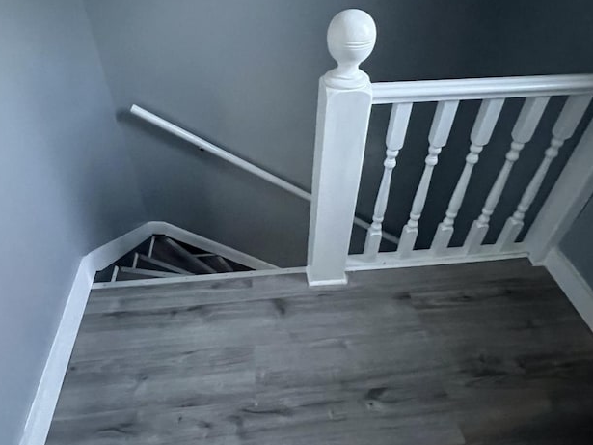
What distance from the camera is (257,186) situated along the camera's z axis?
2.64 metres

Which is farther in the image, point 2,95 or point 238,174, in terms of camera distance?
point 238,174

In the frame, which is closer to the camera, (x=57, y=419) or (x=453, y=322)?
(x=57, y=419)

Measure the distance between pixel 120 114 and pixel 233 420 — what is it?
4.68ft

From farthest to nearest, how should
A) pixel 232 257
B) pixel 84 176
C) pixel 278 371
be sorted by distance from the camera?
pixel 232 257 → pixel 84 176 → pixel 278 371

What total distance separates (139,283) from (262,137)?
987 millimetres

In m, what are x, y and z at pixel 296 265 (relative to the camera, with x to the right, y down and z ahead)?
(0.00, 0.29, 3.18)

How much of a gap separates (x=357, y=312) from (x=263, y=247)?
1344 mm

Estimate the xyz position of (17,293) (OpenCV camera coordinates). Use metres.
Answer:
(-0.76, 0.19, 1.30)

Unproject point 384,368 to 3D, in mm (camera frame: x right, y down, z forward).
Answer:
(289, 480, 1584)

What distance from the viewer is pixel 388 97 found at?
134 cm

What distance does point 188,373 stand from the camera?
1.55 m

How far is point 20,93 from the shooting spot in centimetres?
135

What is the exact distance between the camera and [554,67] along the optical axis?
1789 mm

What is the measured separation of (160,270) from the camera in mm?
2507

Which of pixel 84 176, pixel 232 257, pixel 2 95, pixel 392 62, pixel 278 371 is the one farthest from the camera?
pixel 232 257

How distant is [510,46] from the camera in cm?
206

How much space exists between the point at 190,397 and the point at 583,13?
1784 mm

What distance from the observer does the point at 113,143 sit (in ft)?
7.07

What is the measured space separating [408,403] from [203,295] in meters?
0.79

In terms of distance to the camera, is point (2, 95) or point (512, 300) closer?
point (2, 95)

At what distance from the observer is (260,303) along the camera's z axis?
174 cm

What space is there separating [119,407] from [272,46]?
1539 mm
